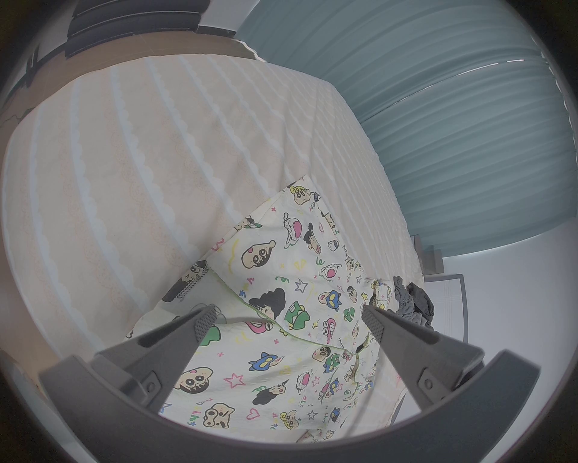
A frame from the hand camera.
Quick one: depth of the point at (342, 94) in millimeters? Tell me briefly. Depth: 1005 millimetres.
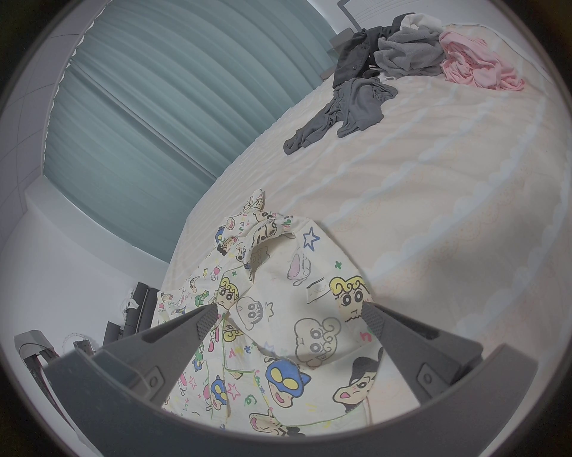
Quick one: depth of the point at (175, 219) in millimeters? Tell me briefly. Depth: 1610 millimetres.
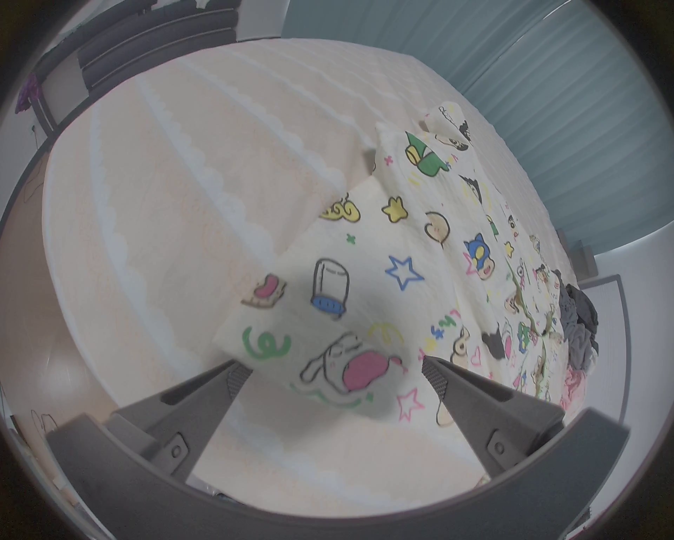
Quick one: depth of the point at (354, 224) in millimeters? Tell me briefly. Depth: 127 millimetres.
